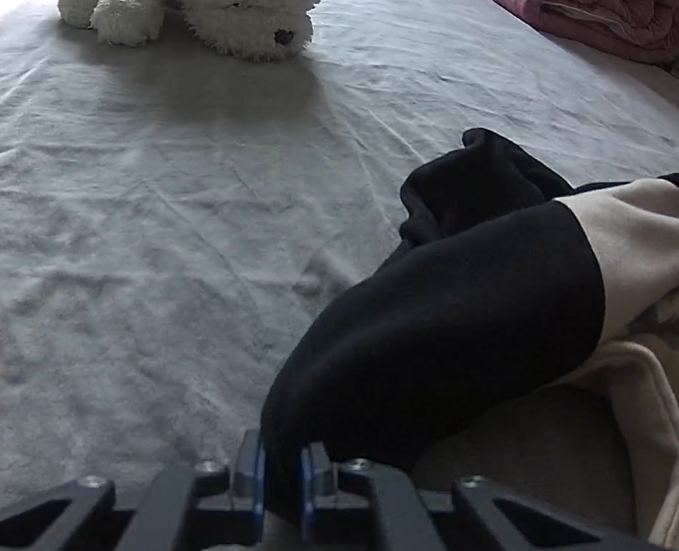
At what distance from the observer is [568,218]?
19.8cm

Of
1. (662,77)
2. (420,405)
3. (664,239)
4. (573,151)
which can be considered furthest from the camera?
(662,77)

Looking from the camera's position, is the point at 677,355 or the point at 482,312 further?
the point at 677,355

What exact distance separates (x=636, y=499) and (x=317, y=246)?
183 millimetres

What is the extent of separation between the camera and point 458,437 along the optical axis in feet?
0.628

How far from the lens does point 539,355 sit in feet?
0.579

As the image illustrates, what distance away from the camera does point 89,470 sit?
0.147m

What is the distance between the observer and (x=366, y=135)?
361 millimetres

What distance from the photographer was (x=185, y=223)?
0.247 meters

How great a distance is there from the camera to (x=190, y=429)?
0.552ft

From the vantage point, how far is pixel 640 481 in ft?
0.586

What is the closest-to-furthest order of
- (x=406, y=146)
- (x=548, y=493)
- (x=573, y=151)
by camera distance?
1. (x=548, y=493)
2. (x=406, y=146)
3. (x=573, y=151)

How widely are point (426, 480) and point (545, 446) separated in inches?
2.35

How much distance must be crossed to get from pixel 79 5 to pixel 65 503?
0.500m

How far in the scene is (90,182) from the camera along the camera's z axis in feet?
0.839

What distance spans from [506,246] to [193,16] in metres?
0.354

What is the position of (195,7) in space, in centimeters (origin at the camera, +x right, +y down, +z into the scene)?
(-11.6, -23.2, 40.6)

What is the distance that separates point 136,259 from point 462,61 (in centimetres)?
47.3

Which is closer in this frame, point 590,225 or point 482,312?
point 482,312

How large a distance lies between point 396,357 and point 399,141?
0.242 meters

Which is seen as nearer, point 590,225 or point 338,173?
point 590,225

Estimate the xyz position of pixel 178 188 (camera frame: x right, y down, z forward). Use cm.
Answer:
(-8.3, -4.6, 26.7)

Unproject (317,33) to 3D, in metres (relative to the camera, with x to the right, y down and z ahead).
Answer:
(-0.018, -0.258, 0.529)
